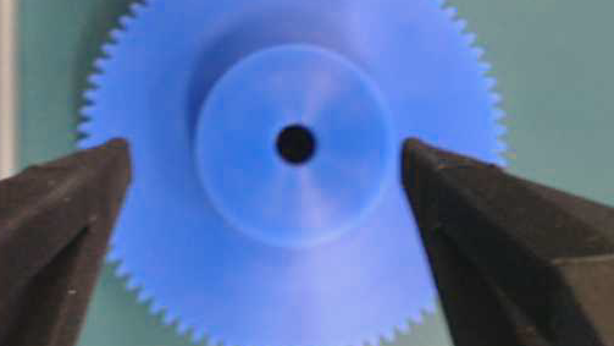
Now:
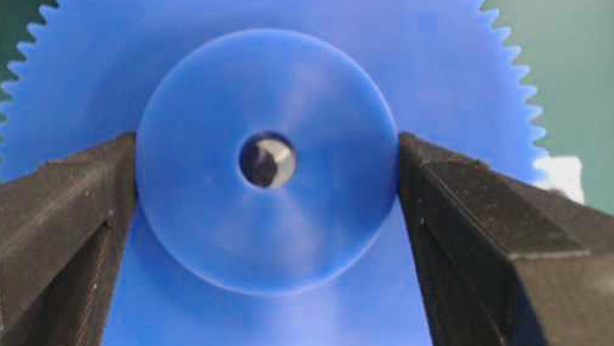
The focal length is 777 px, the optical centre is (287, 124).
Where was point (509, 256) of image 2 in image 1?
on the gripper
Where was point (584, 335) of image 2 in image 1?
on the gripper
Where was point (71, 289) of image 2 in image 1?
on the gripper
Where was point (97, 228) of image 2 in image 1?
on the gripper
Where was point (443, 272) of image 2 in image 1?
on the gripper
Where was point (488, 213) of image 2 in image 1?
on the gripper
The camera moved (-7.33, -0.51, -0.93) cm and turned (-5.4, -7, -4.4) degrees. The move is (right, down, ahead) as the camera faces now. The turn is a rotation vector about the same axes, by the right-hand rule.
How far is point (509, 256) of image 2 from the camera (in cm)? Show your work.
Same point in image 1: it moves with the camera, so can't triangulate
Depth: about 10.2 cm
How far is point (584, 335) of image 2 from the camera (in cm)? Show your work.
Same point in image 1: it moves with the camera, so can't triangulate
Depth: about 8.9 cm
